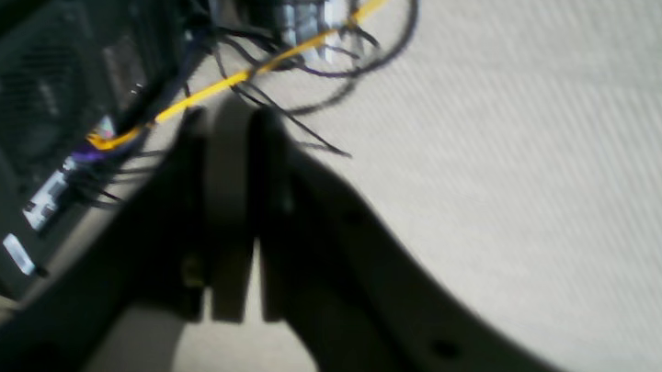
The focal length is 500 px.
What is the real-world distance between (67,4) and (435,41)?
40.2 centimetres

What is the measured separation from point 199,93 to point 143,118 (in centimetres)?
16.2

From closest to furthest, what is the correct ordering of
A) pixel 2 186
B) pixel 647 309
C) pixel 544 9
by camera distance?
pixel 2 186 < pixel 544 9 < pixel 647 309

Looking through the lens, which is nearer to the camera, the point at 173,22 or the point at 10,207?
the point at 10,207

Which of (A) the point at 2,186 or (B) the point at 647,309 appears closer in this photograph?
(A) the point at 2,186

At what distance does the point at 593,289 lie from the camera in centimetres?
80.5

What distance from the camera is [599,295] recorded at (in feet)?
2.66

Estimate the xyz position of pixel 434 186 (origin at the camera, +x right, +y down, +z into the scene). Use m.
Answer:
(0.141, 0.001, 0.747)

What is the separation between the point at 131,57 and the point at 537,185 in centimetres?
53.6

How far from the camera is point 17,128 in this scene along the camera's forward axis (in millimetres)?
397

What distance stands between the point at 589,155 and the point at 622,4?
18.8cm

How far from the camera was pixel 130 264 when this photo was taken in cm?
7.0

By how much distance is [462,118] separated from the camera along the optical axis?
66.5cm

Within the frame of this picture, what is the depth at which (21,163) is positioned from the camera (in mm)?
408

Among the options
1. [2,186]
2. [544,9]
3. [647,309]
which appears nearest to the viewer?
[2,186]

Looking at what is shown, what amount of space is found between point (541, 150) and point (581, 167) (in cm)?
5.3

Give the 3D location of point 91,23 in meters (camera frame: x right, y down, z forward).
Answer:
(-0.238, -0.162, 0.465)

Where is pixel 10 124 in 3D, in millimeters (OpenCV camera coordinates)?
(-272, -52, 389)

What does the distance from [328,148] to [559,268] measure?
0.38 m

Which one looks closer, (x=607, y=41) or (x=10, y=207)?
(x=10, y=207)

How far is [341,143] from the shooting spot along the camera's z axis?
73.3 centimetres

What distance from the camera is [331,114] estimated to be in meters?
0.70

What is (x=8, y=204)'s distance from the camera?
0.40 metres
